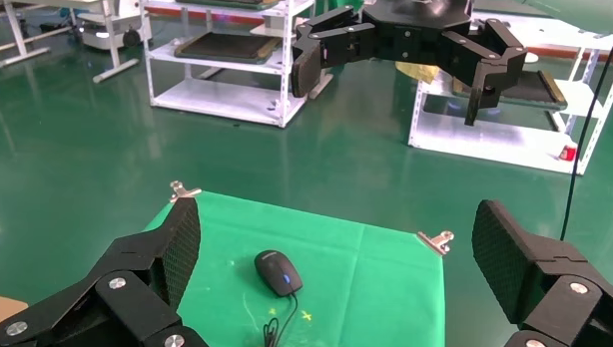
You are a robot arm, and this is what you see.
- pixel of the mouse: (278, 272)
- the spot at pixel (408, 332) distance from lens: 712mm
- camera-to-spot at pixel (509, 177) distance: 2563mm
